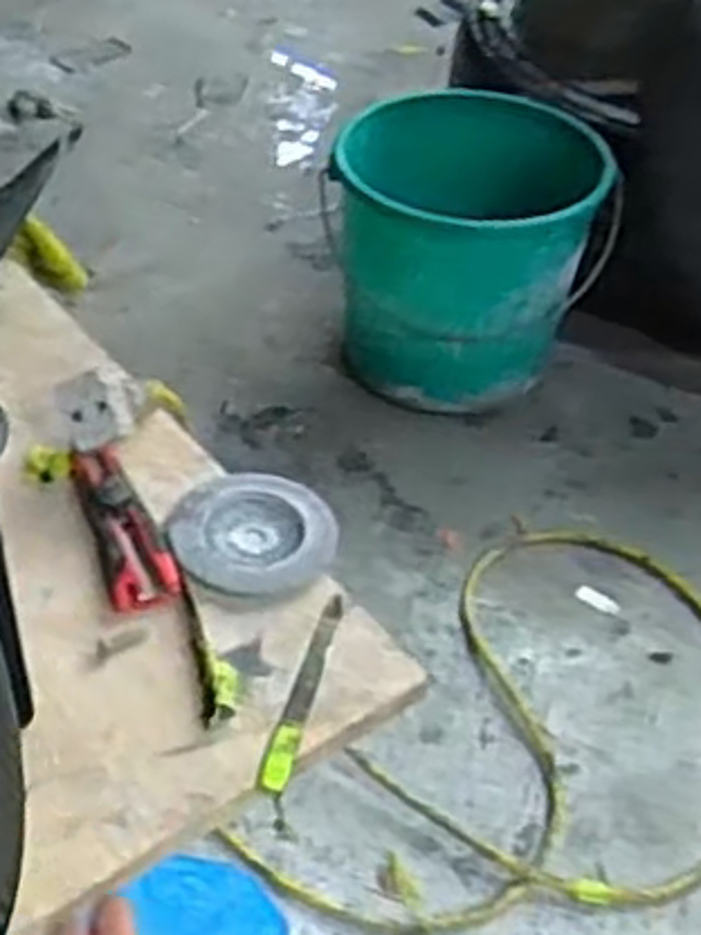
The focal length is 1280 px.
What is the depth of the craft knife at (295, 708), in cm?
67.5
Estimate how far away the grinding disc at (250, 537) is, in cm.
74.9
